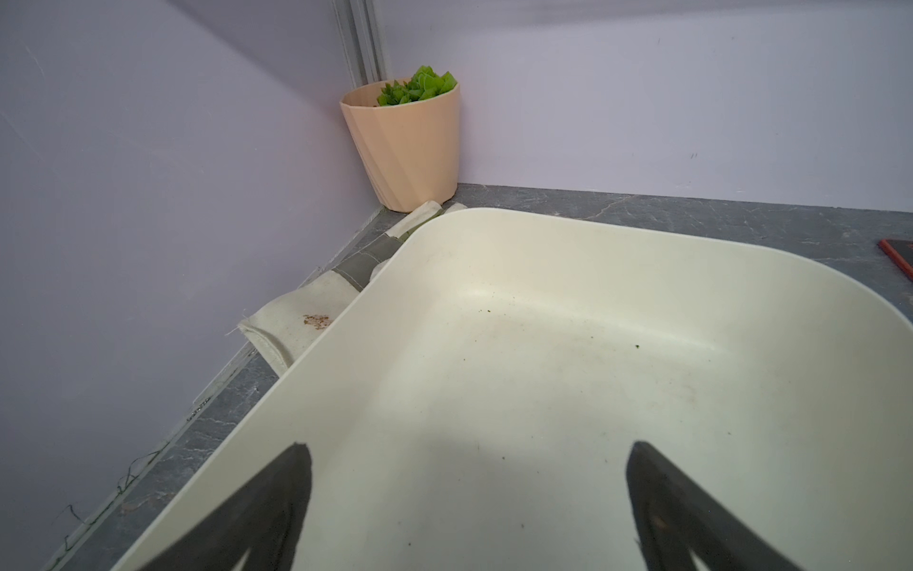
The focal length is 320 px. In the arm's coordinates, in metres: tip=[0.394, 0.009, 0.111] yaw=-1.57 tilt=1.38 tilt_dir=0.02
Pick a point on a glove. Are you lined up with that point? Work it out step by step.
Glove: at (301, 332)
Going straight down, the gripper lands at: (475, 561)
Offset right in the picture ≈ -0.136 m
Offset up in the picture ≈ 0.137 m
Picture right, in the arm's axes = (cos(yaw), sin(yaw)) = (cos(-1.57), sin(-1.57)) = (0.001, -1.000)
Picture up, in the arm's axes = (-sin(yaw), cos(yaw)) = (1.000, 0.001)
Move = offset right · picture right + offset up · picture up = -0.136 · (0.001, -1.000) + 0.137 · (1.000, 0.001) = (0.137, 0.136) m
New position = tip + move = (0.394, 0.009) + (0.137, 0.136) = (0.531, 0.145) m
Length of the move = √(0.137² + 0.136²) = 0.193 m
Lined up (within 0.02 m)? 0.193 ≥ 0.02, so no
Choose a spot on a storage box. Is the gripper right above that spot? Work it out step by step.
Storage box: at (568, 276)
Going straight down, the gripper lands at: (475, 561)
Offset right in the picture ≈ 0.077 m
Offset up in the picture ≈ 0.149 m
Picture right, in the arm's axes = (cos(yaw), sin(yaw)) = (cos(-1.57), sin(-1.57)) = (0.001, -1.000)
Picture up, in the arm's axes = (-sin(yaw), cos(yaw)) = (1.000, 0.001)
Move = offset right · picture right + offset up · picture up = 0.077 · (0.001, -1.000) + 0.149 · (1.000, 0.001) = (0.149, -0.077) m
New position = tip + move = (0.394, 0.009) + (0.149, -0.077) = (0.543, -0.068) m
Length of the move = √(0.149² + (-0.077)²) = 0.168 m
Lined up (within 0.02 m)? 0.168 ≥ 0.02, so no
